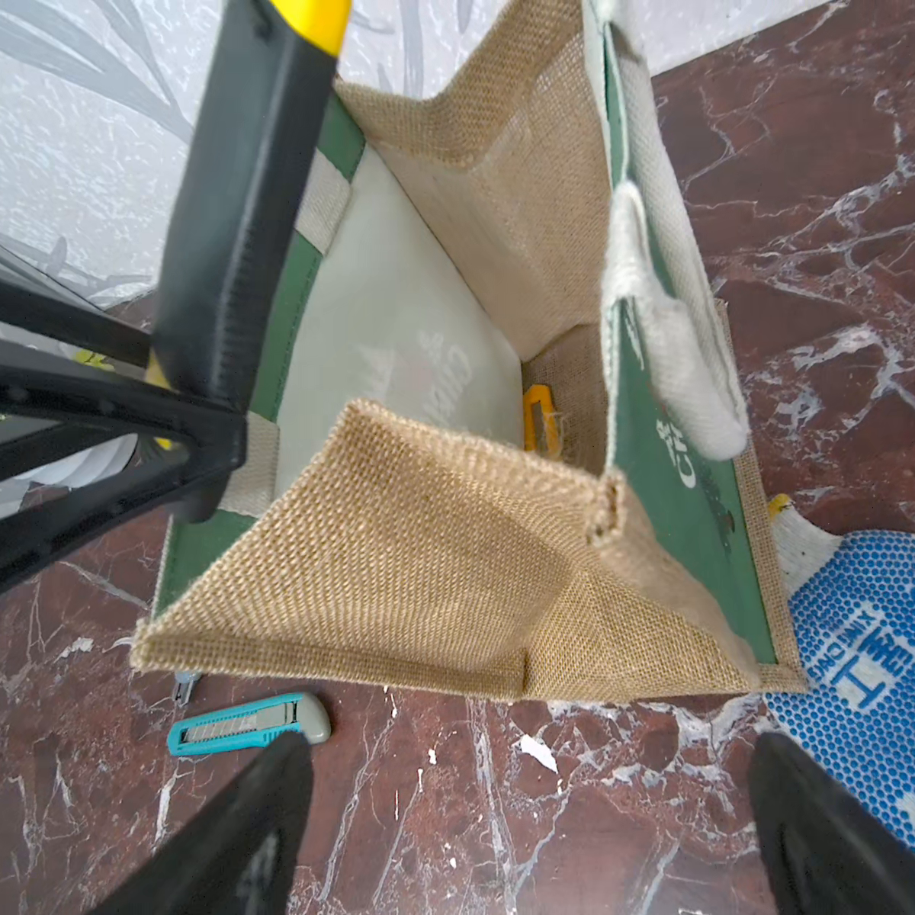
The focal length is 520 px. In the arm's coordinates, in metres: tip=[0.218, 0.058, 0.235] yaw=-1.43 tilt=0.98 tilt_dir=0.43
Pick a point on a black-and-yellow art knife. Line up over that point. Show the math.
Black-and-yellow art knife: at (242, 197)
Where the gripper would land: (687, 740)
Offset right in the picture ~ -0.052 m
Offset up in the picture ~ 0.105 m
Picture right, in the arm's axes = (cos(yaw), sin(yaw)) = (cos(-1.43), sin(-1.43)) = (0.140, -0.990)
Picture up, in the arm's axes = (-sin(yaw), cos(yaw)) = (0.990, 0.140)
Move = offset right * picture right + offset up * picture up = -0.052 * (0.140, -0.990) + 0.105 * (0.990, 0.140) = (0.097, 0.066) m
Target = tip + move = (0.218, 0.058) + (0.097, 0.066) = (0.315, 0.124) m
Length of the move = sqrt(0.097**2 + 0.066**2) = 0.117 m
Lined up before moving (within 0.02 m)? 0.117 >= 0.02, so no
